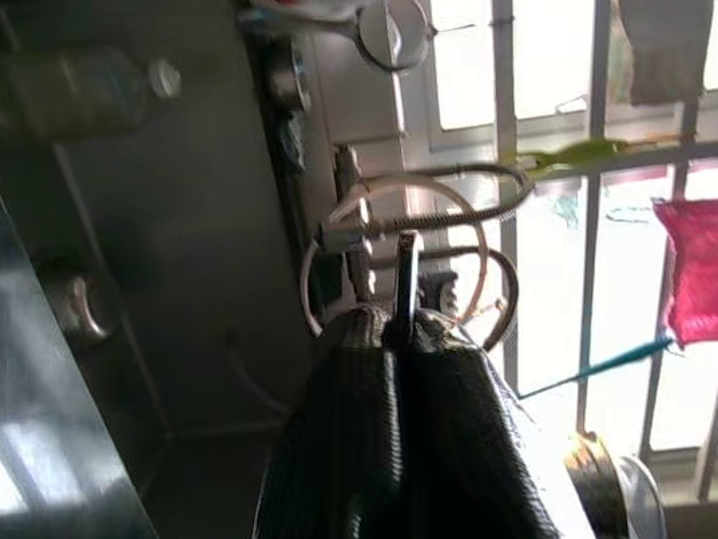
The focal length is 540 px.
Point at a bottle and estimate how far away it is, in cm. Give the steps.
Position in the image: (86, 92)
Endpoints: (73, 50), (79, 138)
Apparent span = sqrt((79 - 73)^2 + (138 - 50)^2) = 88 px
Real span ≈ 7.5 cm
Distance from the camera = focal length * real span / apparent span = 540 * 7.5 / 88 = 46.0 cm
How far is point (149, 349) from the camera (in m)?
0.661
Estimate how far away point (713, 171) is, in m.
0.648
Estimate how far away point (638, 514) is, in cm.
68.6
